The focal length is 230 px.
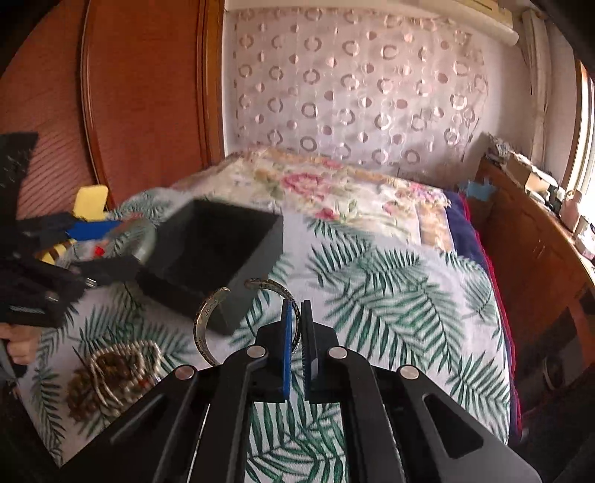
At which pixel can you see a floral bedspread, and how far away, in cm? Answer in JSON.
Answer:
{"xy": [335, 193], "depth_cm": 105.0}

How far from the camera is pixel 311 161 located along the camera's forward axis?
1319 millimetres

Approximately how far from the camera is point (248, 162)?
4.027ft

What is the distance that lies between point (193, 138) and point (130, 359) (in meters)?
1.294

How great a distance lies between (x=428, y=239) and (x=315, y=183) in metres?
0.618

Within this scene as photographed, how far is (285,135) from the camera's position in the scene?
6.444 ft

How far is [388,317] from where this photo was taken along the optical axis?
0.704 ft

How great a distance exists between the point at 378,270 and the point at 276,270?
4.84 inches

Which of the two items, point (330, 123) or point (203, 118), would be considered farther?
point (330, 123)

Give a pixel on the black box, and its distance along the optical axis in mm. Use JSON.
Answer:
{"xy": [219, 253], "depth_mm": 281}

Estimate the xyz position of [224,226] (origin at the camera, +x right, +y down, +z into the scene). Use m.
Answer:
(-0.089, -0.030, 0.275)

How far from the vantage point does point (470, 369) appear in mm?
158

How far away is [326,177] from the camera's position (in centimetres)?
119.6

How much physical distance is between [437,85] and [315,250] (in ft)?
6.443

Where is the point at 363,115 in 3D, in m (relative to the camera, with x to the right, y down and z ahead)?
(0.569, -1.144, 1.638)

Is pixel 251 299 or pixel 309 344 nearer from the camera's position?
pixel 309 344

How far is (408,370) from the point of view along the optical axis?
64mm

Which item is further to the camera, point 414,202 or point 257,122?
point 257,122

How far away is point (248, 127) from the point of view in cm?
200.2

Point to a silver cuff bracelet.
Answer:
(204, 327)
